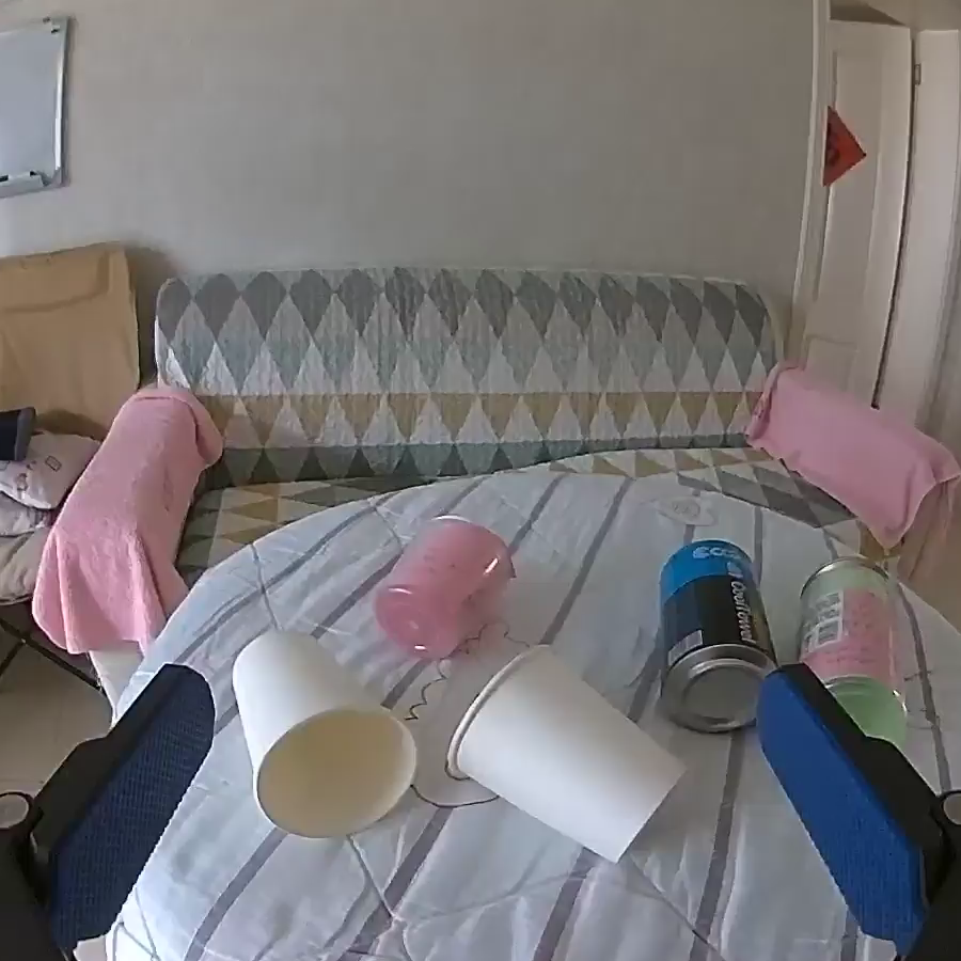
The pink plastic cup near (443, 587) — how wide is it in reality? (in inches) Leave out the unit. 2.6
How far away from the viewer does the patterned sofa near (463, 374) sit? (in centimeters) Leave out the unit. 145.7
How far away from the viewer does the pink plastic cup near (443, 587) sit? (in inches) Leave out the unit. 14.2
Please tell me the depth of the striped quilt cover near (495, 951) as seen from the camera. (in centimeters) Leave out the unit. 20.7
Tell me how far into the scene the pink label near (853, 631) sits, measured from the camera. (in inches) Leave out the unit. 12.0
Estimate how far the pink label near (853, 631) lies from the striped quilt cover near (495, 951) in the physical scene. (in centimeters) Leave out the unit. 23.8
